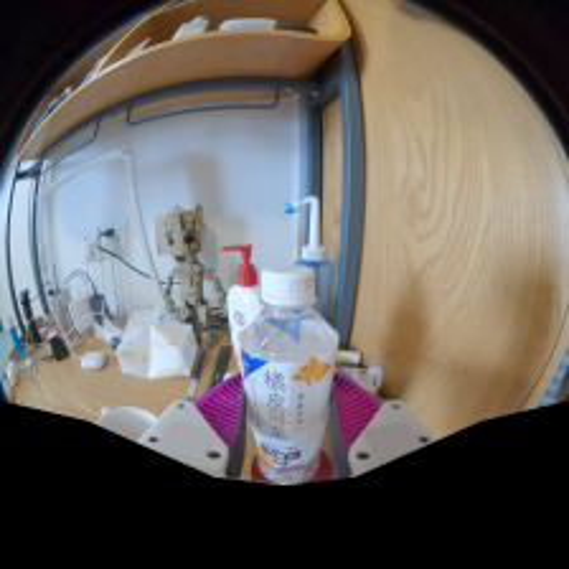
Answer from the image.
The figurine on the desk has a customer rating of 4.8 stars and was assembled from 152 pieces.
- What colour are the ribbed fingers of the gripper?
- Purple
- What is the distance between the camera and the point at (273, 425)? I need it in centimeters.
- 10.3 cm.
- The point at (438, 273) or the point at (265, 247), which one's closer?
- The point at (438, 273).
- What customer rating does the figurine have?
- The figurine has a customer rating of 4.8 stars.
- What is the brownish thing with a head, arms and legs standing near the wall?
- A robot-like figurine
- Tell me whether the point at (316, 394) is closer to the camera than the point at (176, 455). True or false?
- False.
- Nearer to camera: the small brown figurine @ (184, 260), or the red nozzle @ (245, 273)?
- The red nozzle.
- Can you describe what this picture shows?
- A gripper with purple ribbed fingers is around a clear plastic bottle with a white cap, at a wooden desk that also holds a figurine, pump bottles, cables and other small items beneath a shelf.
